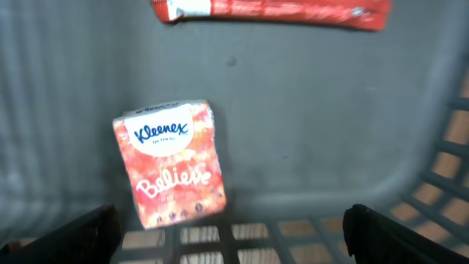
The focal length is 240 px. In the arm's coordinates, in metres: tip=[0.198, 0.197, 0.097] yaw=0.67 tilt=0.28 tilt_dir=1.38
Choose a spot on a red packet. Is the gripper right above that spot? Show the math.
Red packet: at (165, 132)
Going straight down, the gripper lands at: (215, 163)
Offset right in the picture: about -0.028 m
Offset up in the picture: about 0.021 m
Picture right, in the arm's axes = (cos(yaw), sin(yaw)) = (cos(0.67), sin(0.67)) = (0.784, 0.621)
Picture up, in the arm's axes = (-sin(yaw), cos(yaw)) = (-0.621, 0.784)
Move = offset right * picture right + offset up * picture up = -0.028 * (0.784, 0.621) + 0.021 * (-0.621, 0.784) = (-0.035, -0.001) m
Goal = tip + move = (0.198, 0.197) + (-0.035, -0.001) = (0.163, 0.196) m
Distance to move = sqrt((-0.035)^2 + (-0.001)^2) = 0.035 m
Lined up (within 0.02 m)? 0.035 >= 0.02, so no
